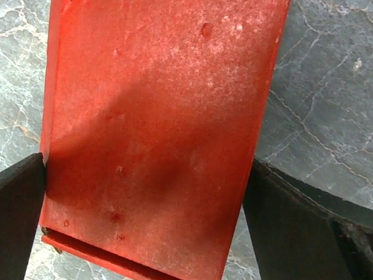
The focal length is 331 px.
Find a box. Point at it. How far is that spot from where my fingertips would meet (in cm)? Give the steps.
Where the fingertips would meet: at (141, 159), depth ≈ 15.0 cm
Box: at (159, 91), depth ≈ 11.9 cm
Ahead = object depth − fingertip depth = 11.9 − 15.0 = -3.1 cm
Right of the fingertips ≈ 0.7 cm
Down from the fingertips ≈ -2.8 cm
Total distance = √(ahead² + right² + down²) = √((-3.1)² + 0.7² + (-2.8)²) = 4.2 cm
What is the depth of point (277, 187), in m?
0.10
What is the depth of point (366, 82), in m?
0.14
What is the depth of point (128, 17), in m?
0.12
